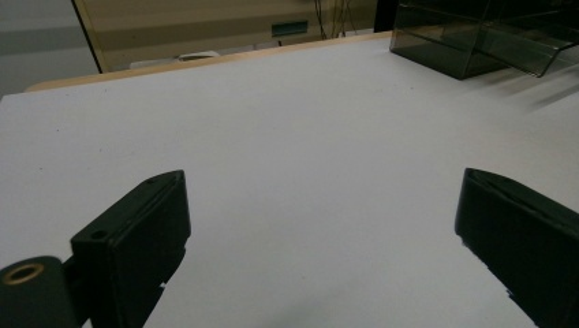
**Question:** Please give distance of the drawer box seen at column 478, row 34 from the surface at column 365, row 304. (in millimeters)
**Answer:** around 343mm

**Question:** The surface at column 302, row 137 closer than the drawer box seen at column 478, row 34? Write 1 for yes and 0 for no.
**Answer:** 1

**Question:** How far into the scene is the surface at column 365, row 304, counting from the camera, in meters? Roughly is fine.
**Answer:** around 0.14m

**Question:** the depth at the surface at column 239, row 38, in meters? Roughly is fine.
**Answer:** around 1.42m

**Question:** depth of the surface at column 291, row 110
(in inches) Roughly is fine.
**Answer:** around 12in

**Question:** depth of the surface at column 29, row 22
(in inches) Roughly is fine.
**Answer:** around 40in

